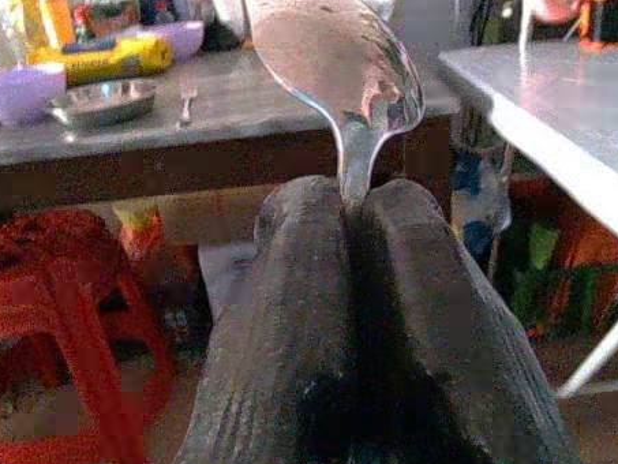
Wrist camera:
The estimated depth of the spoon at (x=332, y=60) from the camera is 0.12 m.
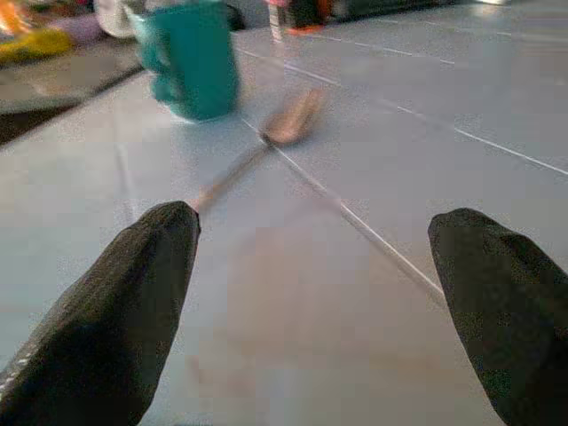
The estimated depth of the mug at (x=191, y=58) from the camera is 0.29 m.
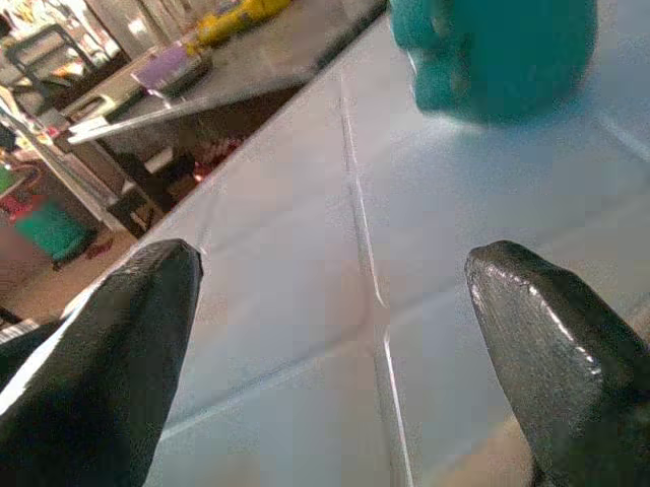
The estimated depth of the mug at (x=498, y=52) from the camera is 0.15 m.
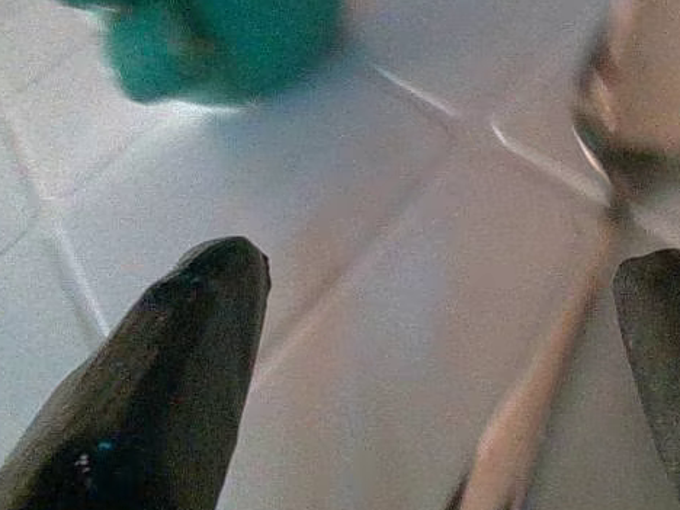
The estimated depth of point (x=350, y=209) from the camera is 0.14 m.
